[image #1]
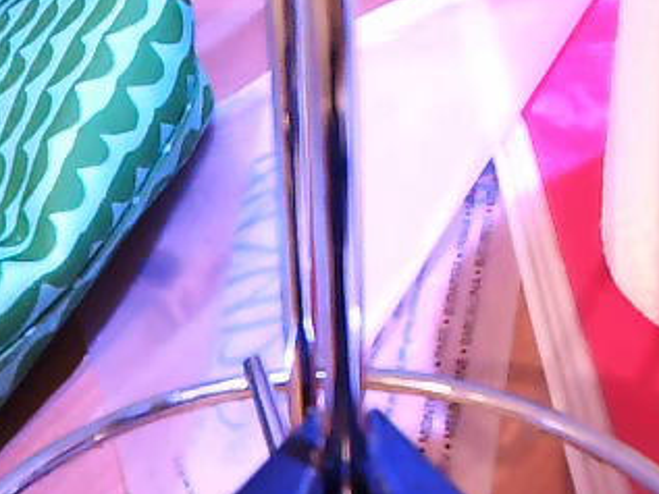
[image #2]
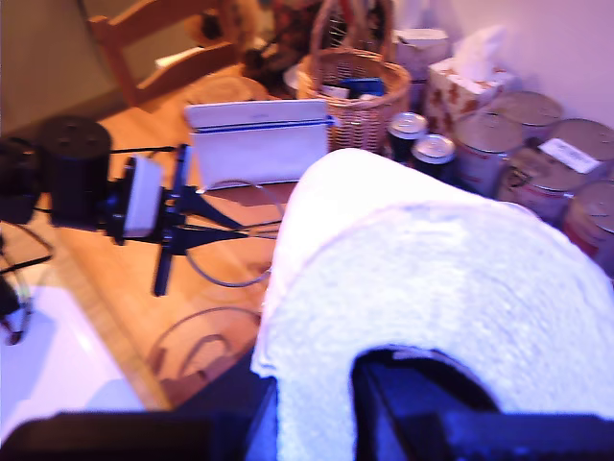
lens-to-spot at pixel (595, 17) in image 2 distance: 24.4 inches
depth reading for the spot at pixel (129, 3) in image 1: 11.4 inches
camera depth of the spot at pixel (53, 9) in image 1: 12.1 inches
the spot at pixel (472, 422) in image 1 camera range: 9.3 inches
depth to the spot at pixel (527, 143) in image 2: 25.1 inches
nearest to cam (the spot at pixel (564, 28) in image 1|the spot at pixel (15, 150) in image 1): the spot at pixel (15, 150) in image 1
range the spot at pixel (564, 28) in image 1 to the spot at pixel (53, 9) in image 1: 6.9 inches
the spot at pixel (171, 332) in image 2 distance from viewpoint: 22.8 inches
